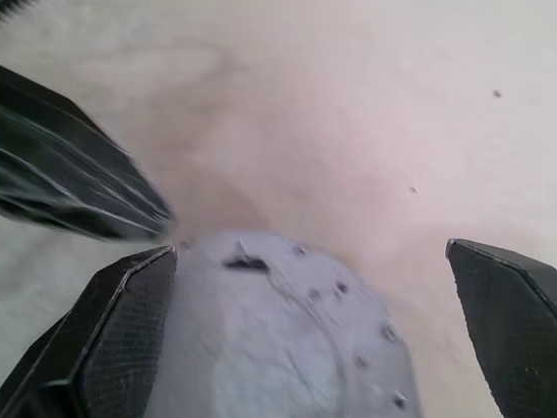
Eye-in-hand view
The z-distance from the camera to pixel column 81, row 37 is 0.282 m.
The picture puts pixel column 29, row 85 at a depth of 0.107 m.
The distance from pixel column 29, row 85 to pixel column 202, row 151 is 0.101 m.
From where the picture was taken, pixel column 274, row 211 is about 0.179 m away.
The distance from the camera to pixel column 202, row 151 is 0.204 m.
